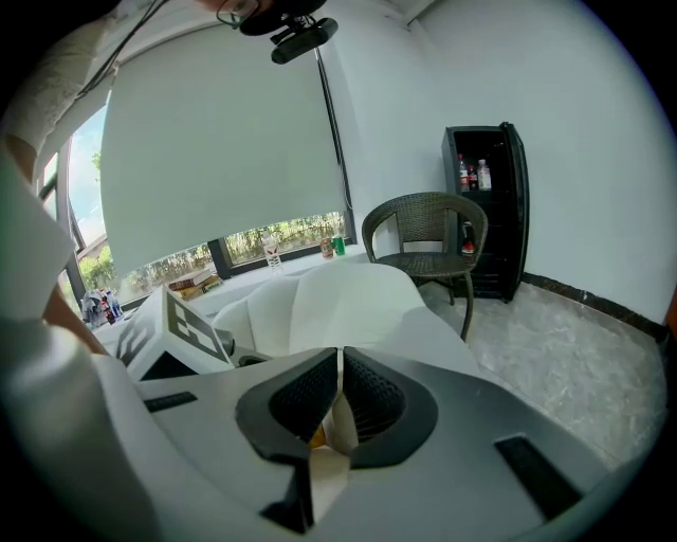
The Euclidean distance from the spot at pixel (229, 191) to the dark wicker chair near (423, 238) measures 113.2 centimeters.
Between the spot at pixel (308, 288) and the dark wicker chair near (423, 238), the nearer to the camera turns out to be the spot at pixel (308, 288).
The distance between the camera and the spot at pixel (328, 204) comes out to 102.0 centimeters.
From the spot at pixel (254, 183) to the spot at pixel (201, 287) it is 65.2 centimeters.
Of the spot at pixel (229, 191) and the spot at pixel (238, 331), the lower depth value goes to the spot at pixel (238, 331).
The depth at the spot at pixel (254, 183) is 81.9 centimeters.
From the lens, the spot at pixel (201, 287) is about 67.9 centimeters away.
